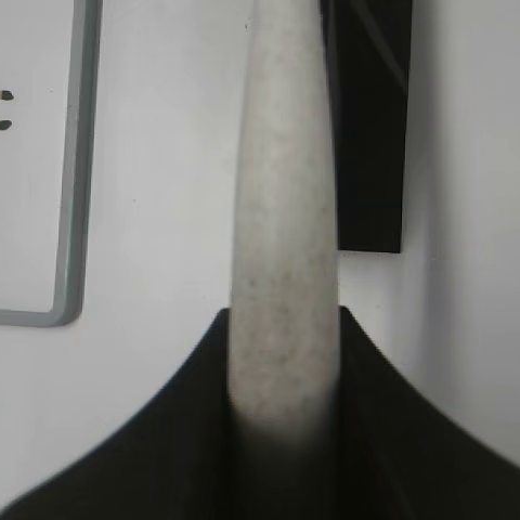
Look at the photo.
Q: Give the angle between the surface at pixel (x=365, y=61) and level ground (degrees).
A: 84
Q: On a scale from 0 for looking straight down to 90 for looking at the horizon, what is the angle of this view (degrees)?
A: 11
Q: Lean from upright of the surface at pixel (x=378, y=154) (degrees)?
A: 88
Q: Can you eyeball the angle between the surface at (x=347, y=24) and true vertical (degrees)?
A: 8
